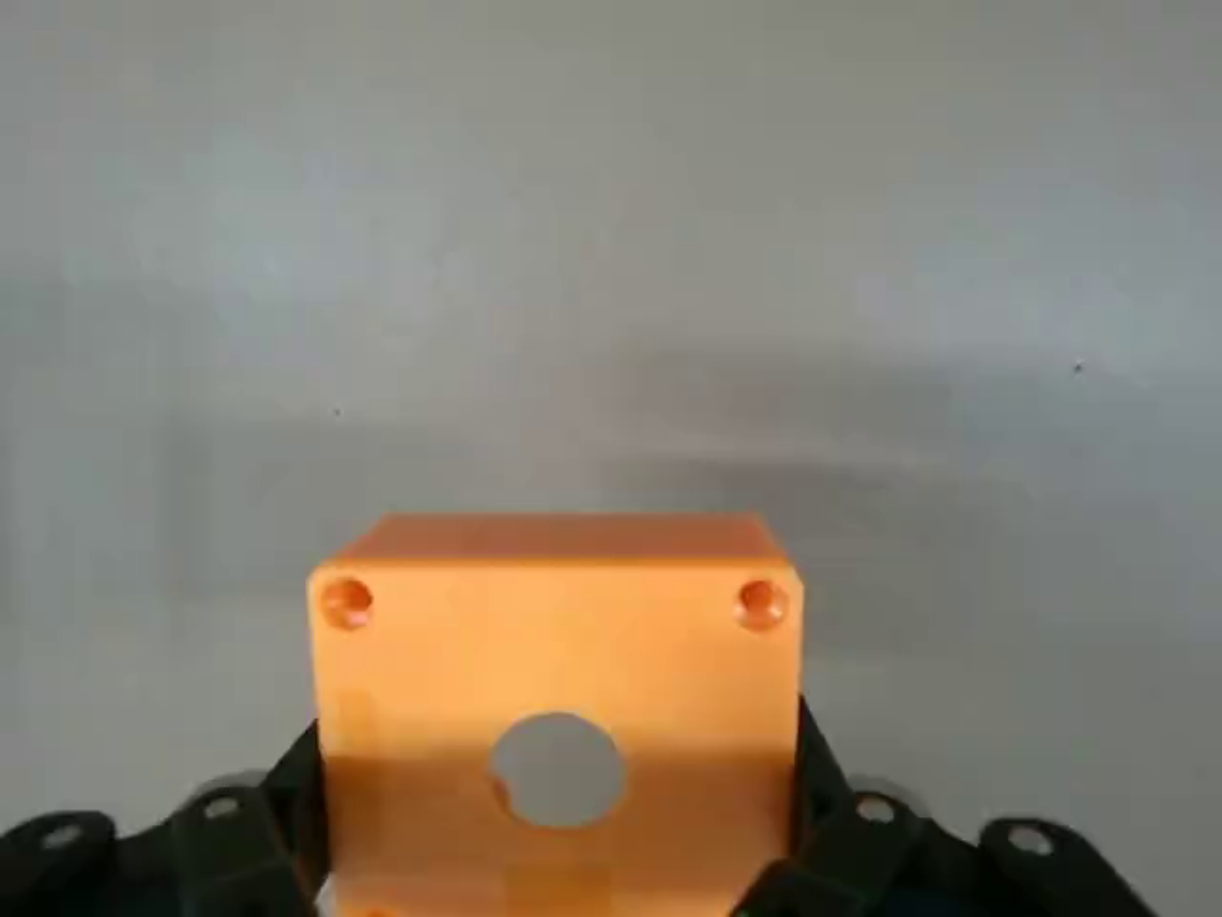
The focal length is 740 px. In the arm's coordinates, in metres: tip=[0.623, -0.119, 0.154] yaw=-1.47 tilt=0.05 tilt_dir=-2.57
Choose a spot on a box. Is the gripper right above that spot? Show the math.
Box: at (554, 633)
Where the gripper would land: (575, 709)
Gap right in the image ~ -0.001 m
Gap up in the image ~ 0.032 m
Image right, in the arm's axes = (cos(yaw), sin(yaw)) = (cos(-1.47), sin(-1.47)) = (0.101, -0.995)
Image up, in the arm's axes = (-sin(yaw), cos(yaw)) = (0.995, 0.101)
Move = gap right * image right + gap up * image up = -0.001 * (0.101, -0.995) + 0.032 * (0.995, 0.101) = (0.032, 0.004) m
New position = tip + move = (0.623, -0.119) + (0.032, 0.004) = (0.655, -0.115) m
Distance to move = sqrt(0.032**2 + 0.004**2) = 0.032 m
Lined up (within 0.02 m)? 0.032 >= 0.02, so no
